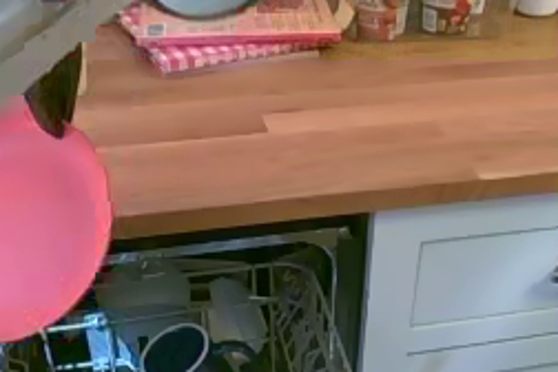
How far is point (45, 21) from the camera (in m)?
0.604
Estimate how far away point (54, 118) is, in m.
0.703
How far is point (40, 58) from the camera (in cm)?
62.1
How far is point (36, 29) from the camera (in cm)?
60.0
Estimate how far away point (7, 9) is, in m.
0.558
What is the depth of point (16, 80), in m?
0.609
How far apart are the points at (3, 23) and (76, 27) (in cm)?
8.9
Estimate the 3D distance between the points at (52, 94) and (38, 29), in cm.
8.2
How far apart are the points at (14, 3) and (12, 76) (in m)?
0.055
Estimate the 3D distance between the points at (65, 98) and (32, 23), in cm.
11.2
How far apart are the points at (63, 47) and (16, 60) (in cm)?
5.2
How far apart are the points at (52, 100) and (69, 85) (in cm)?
2.1
